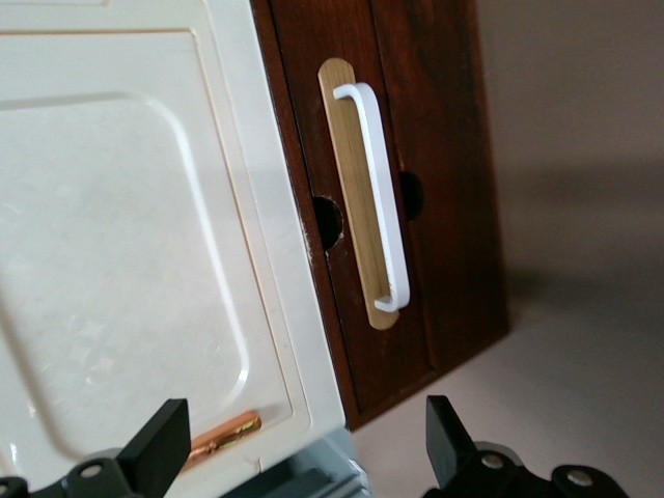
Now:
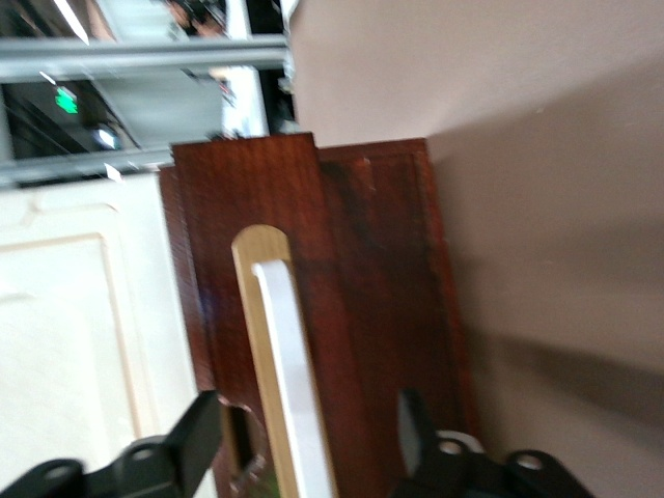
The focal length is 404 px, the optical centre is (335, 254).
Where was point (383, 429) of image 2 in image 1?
[438, 240]
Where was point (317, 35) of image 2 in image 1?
out of view
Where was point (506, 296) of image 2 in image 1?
[556, 108]
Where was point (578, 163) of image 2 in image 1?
out of view
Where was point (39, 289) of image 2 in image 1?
[134, 88]
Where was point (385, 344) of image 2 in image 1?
[440, 167]
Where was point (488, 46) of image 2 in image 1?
out of view
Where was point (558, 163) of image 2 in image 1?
out of view
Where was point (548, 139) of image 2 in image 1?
out of view
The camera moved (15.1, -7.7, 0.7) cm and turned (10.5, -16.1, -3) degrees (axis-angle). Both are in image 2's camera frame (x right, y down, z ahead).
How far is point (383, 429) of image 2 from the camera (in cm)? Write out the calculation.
Same point in image 1: (438, 240)
Lens distortion: small
Corrected for the turn = (438, 240) rotated by (-10.5, 16.1, 3) degrees = (573, 327)
Disparity in x = 573 - 383 = 190 px
Pixels from centre = 573 - 335 = 238 px
Depth = (focal length * move right - pixels from centre * move ahead) / disparity = (404 * 15.1 - 238 * 0.7) / 190 = (6100.4 - 166.6) / 190 = 5933.8 / 190 = 31.2 cm
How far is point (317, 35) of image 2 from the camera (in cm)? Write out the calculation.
Same point in image 1: out of view, so can't triangulate
Estimated depth ≈ 53.6 cm
